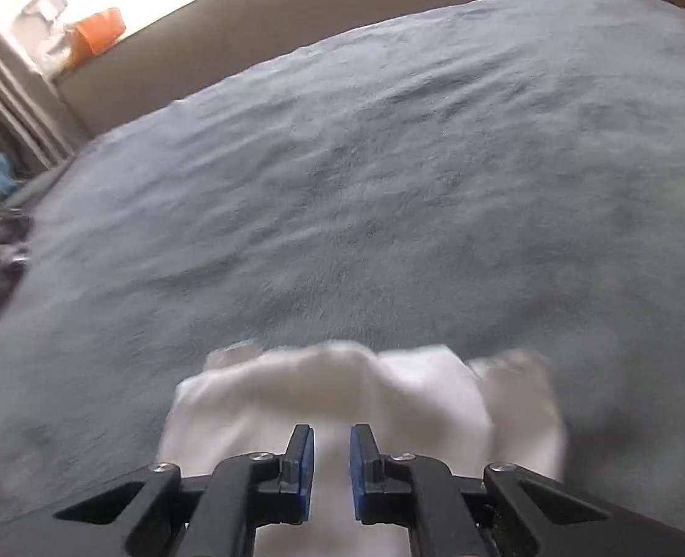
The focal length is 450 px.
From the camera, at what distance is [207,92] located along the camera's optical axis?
0.730 meters

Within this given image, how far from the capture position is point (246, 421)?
17.4cm

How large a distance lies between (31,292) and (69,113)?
4.344 feet

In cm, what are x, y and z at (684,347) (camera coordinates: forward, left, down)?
(17.8, -16.9, 2.9)

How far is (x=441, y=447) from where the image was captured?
142 millimetres

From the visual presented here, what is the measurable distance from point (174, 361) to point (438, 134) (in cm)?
27.7

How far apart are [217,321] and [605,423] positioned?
0.247m

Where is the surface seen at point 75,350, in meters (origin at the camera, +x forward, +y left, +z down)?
(0.353, 0.236, 0.059)

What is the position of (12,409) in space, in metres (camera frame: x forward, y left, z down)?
(0.336, 0.310, 0.114)

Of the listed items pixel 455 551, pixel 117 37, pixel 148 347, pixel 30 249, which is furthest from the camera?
pixel 117 37

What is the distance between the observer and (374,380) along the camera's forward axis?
0.160 metres

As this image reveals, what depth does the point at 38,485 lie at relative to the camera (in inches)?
10.37

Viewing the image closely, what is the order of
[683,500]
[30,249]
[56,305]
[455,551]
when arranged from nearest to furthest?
1. [455,551]
2. [683,500]
3. [56,305]
4. [30,249]

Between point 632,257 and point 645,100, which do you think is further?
point 645,100

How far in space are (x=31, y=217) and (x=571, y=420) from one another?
0.847 metres

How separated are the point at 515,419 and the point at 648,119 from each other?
308 mm

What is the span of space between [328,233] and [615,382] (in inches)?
8.51

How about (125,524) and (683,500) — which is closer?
(125,524)

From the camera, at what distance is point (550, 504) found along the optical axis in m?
0.069

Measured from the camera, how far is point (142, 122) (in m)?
0.779

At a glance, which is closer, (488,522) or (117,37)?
(488,522)

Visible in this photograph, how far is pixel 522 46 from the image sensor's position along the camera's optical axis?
444mm

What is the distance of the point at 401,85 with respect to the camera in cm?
45.9
